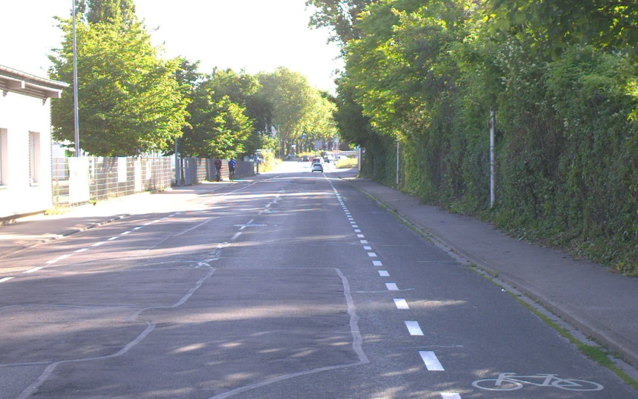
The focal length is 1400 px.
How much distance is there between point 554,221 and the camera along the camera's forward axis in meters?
26.0

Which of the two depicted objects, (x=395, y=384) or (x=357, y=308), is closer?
(x=395, y=384)

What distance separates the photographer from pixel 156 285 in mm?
17283

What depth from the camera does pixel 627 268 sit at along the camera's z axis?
18222 mm

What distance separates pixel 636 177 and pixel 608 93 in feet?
8.94

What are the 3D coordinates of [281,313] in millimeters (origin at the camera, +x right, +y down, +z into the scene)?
(-372, 1128, 13895)

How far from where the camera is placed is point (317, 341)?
11.9 m

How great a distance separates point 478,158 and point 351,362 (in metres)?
25.8

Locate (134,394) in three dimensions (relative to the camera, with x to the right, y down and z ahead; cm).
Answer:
(-123, 129, 935)

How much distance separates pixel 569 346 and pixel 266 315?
317 centimetres

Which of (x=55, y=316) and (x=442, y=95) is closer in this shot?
(x=55, y=316)

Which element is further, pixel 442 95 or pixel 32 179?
pixel 442 95

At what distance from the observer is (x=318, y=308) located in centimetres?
1441

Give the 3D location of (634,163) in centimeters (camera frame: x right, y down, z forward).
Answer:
(438, -49, 1937)

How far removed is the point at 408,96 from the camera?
4793 cm

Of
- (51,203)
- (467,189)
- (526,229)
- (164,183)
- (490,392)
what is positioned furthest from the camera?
(164,183)

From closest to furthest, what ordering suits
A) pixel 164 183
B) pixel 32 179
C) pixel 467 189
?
pixel 32 179
pixel 467 189
pixel 164 183

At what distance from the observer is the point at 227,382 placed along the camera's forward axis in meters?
9.81

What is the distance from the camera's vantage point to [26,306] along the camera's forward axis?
49.6ft

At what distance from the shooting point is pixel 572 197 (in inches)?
946

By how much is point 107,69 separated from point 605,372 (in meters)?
47.3

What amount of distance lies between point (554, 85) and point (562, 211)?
7.56 ft

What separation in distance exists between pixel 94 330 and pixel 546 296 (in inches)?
216
